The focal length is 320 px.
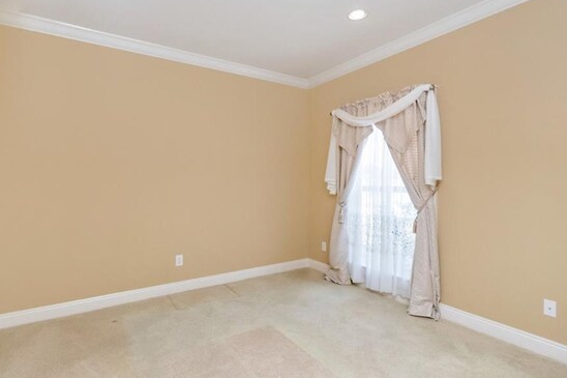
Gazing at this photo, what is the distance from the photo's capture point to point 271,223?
4.14 m

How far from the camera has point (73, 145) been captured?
2878 mm

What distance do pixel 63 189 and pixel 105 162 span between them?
1.34 ft

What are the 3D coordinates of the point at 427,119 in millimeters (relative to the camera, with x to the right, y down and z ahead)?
(1276, -616, 2803)

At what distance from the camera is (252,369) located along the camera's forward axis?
2086 mm

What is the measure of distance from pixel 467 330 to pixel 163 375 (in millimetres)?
2290

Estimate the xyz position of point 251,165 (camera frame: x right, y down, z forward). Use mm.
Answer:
(-393, -301, 3956)

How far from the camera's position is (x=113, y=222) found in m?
3.08

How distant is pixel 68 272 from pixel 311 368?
2.29 m

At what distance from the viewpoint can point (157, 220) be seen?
3326mm

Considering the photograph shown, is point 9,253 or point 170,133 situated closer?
point 9,253

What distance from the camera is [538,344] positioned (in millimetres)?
2284

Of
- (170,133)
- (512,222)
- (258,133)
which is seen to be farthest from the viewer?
(258,133)

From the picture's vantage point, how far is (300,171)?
173 inches

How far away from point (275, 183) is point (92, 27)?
99.3 inches

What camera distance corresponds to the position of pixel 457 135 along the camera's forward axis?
272 centimetres

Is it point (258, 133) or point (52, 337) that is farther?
point (258, 133)

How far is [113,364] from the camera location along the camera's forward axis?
2134mm

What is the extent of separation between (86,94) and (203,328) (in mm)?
2341

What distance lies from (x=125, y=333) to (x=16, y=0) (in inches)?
106

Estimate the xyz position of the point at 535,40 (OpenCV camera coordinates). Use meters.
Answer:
(1.80, -1.06, 2.25)

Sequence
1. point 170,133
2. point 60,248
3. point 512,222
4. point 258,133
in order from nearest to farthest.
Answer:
point 512,222 < point 60,248 < point 170,133 < point 258,133
